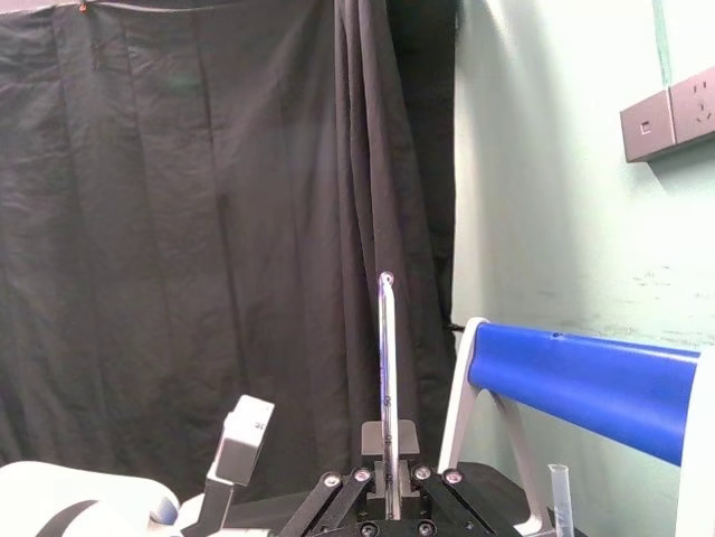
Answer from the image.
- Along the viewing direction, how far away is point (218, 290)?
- That's 1169 millimetres.
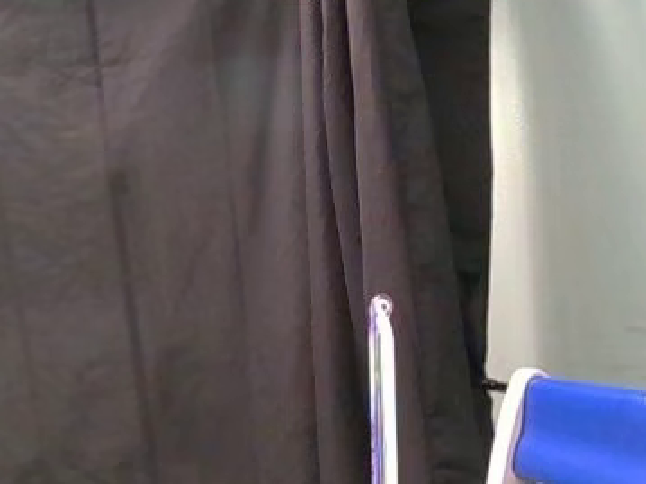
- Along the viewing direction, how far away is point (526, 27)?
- That's 1228 millimetres.
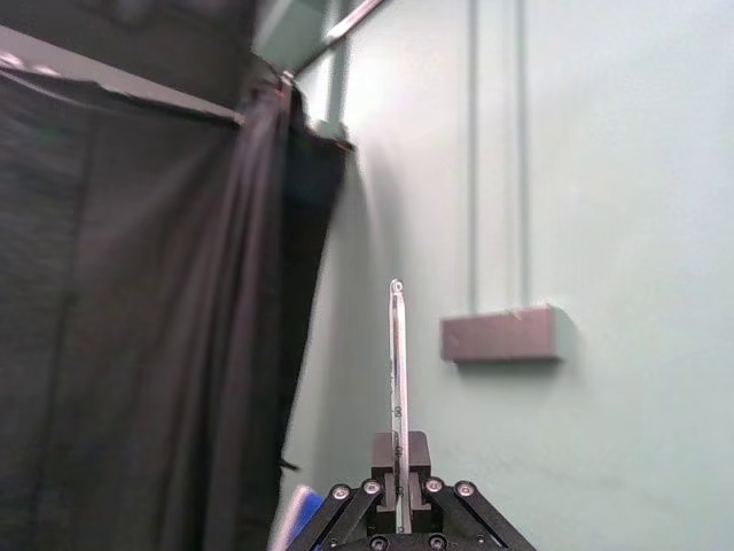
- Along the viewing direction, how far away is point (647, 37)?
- That's 730 millimetres.
